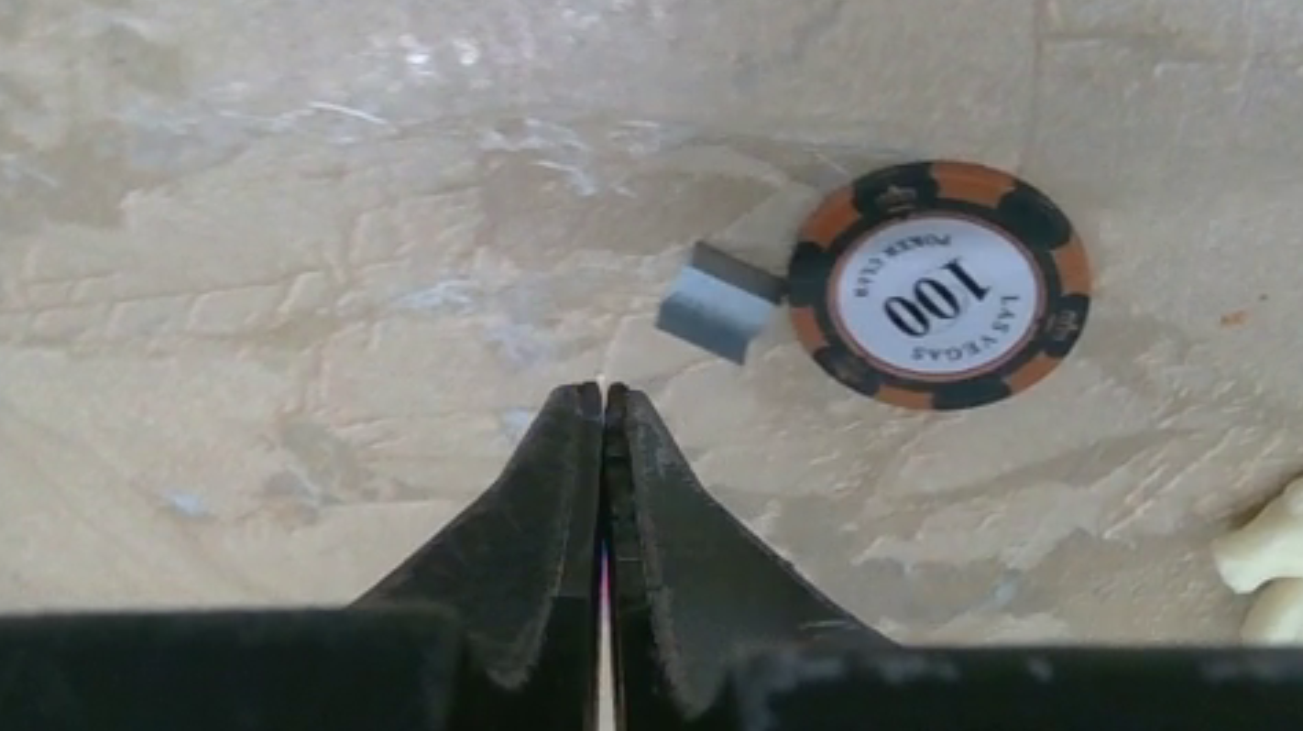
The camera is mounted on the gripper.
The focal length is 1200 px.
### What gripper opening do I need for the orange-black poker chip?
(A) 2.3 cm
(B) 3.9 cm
B

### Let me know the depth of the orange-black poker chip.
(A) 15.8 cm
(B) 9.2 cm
A

